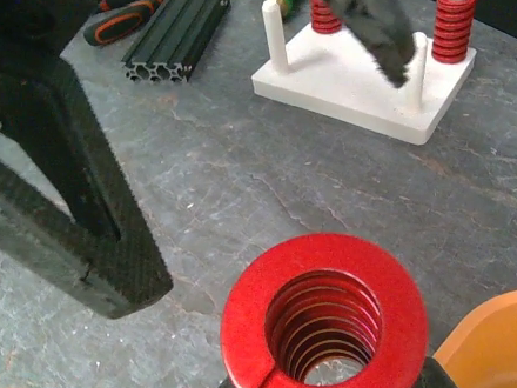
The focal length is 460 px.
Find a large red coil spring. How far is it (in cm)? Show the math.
Position in the image: (455, 14)
Edge pixels: (450, 62), (456, 0)
Apparent size = sqrt((456 - 450)**2 + (62 - 0)**2) = 62 px
True size ~ 4.8 cm
Distance = focal length * true size / apparent size = 460 * 4.8 / 62 = 35.6 cm
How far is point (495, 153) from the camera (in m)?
0.33
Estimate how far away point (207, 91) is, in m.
0.40
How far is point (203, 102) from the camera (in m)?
0.39
